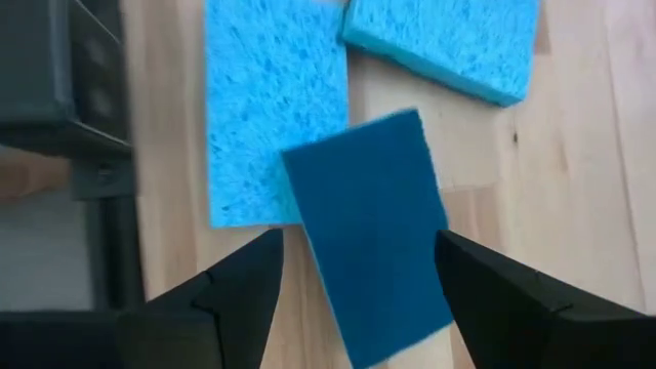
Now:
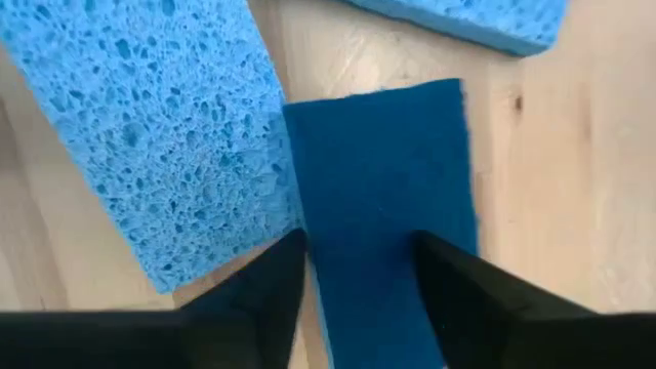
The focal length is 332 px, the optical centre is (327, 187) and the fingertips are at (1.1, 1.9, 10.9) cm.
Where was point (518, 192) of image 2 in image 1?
[520, 200]
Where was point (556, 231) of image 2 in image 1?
[549, 233]
